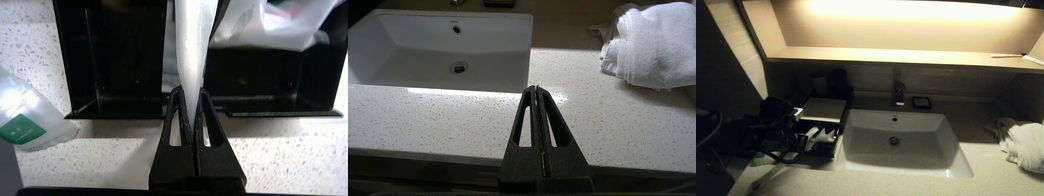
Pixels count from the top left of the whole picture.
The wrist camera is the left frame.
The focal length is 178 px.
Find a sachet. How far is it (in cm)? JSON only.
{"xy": [24, 128], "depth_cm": 16.4}
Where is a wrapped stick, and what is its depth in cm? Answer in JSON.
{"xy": [194, 54], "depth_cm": 11.7}
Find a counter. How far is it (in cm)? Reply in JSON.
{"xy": [81, 158], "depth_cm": 20.5}
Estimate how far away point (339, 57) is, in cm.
13.1
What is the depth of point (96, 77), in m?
0.17
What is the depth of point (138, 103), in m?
0.17
